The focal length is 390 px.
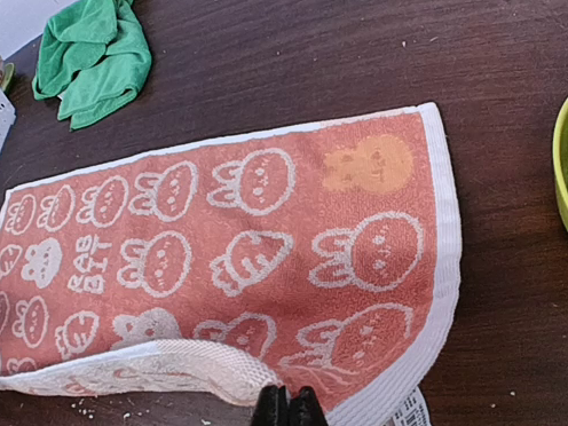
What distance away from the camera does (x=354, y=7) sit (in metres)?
0.300

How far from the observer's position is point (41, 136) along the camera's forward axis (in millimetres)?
429

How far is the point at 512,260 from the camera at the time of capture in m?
0.184

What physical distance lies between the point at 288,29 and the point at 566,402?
0.343m

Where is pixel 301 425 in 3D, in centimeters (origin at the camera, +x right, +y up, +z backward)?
(0.4, -4.5, -7.4)

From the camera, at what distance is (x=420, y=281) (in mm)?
198

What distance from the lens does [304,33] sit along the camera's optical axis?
12.18 inches

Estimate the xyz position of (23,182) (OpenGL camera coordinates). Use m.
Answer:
(-0.324, 0.034, -0.407)

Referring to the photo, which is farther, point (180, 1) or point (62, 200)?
point (180, 1)

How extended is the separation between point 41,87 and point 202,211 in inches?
14.67

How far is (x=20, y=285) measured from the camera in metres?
0.334

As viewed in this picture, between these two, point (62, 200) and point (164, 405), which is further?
point (62, 200)

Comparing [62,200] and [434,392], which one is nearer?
[434,392]

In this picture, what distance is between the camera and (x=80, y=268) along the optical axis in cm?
30.4

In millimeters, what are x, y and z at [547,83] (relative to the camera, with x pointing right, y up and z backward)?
(178, 85, -209)

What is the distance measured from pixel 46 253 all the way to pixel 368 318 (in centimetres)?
30.9

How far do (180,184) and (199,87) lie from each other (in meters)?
0.100

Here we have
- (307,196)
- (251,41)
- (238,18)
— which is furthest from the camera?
(238,18)

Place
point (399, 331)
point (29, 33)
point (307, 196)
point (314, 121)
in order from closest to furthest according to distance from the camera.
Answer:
point (399, 331), point (307, 196), point (314, 121), point (29, 33)

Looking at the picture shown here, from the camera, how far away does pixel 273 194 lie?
256mm

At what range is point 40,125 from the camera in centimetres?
44.4

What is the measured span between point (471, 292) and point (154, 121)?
0.296 m

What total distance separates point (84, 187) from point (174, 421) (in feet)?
0.771
